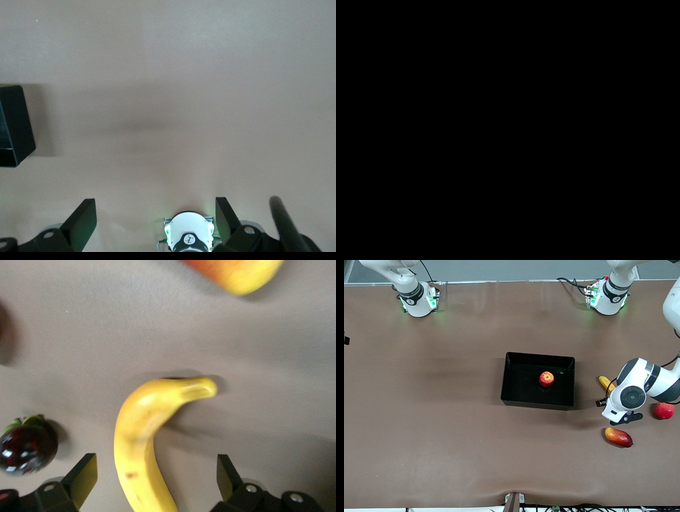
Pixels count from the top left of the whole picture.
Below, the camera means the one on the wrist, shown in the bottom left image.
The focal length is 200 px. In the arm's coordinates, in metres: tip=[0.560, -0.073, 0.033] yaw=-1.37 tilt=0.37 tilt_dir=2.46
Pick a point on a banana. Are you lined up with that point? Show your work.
Banana: pixel (142, 434)
Where the gripper would land: (171, 436)
Offset right in the picture ≈ -0.015 m
Offset up in the picture ≈ 0.021 m
Picture right, in the arm's axes = (cos(yaw), sin(yaw)) = (cos(-1.37), sin(-1.37)) = (0.199, -0.980)
Picture up, in the arm's axes = (-sin(yaw), cos(yaw)) = (0.980, 0.199)
Move = offset right × picture right + offset up × picture up = -0.015 × (0.199, -0.980) + 0.021 × (0.980, 0.199) = (0.018, 0.019) m
Target = tip + move = (0.560, -0.073) + (0.018, 0.019) = (0.578, -0.054) m
Length of the move = √(0.018² + 0.019²) = 0.026 m
Lined up (within 0.02 m)? 0.026 ≥ 0.02, so no
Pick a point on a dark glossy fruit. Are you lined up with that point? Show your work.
Dark glossy fruit: pixel (26, 446)
Where the gripper would land: (171, 436)
Offset right in the picture ≈ -0.152 m
Offset up in the picture ≈ -0.013 m
Picture right, in the arm's axes = (cos(yaw), sin(yaw)) = (cos(-1.37), sin(-1.37)) = (0.199, -0.980)
Picture up, in the arm's axes = (-sin(yaw), cos(yaw)) = (0.980, 0.199)
Move = offset right × picture right + offset up × picture up = -0.152 × (0.199, -0.980) + (-0.013) × (0.980, 0.199) = (-0.043, 0.146) m
Target = tip + move = (0.560, -0.073) + (-0.043, 0.146) = (0.517, 0.073) m
Length of the move = √((-0.043)² + 0.146²) = 0.152 m
Lined up (within 0.02 m)? 0.152 ≥ 0.02, so no
